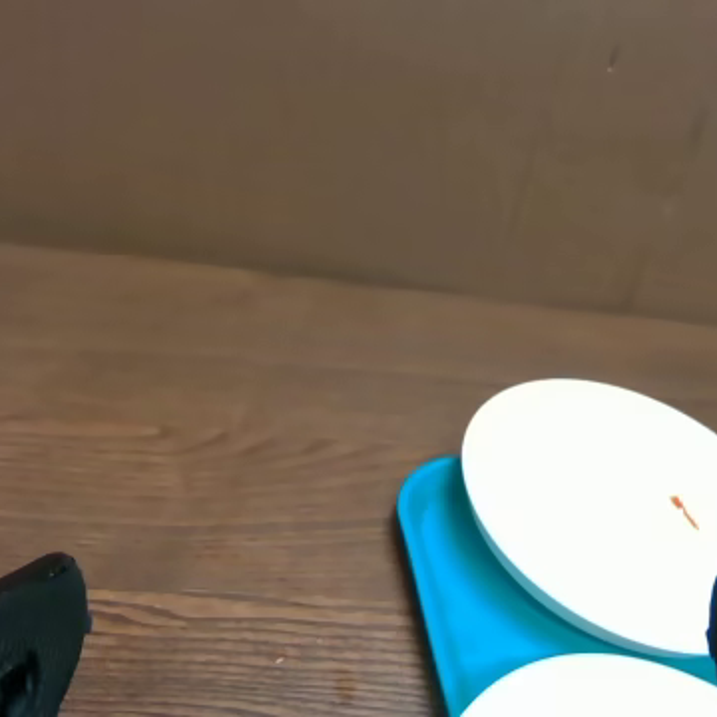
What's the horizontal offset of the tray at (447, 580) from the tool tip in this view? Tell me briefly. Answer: Maybe 0.024 m right.
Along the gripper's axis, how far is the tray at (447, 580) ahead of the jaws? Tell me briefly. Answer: About 0.164 m.
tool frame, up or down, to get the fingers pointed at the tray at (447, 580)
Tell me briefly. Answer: The gripper should go down.
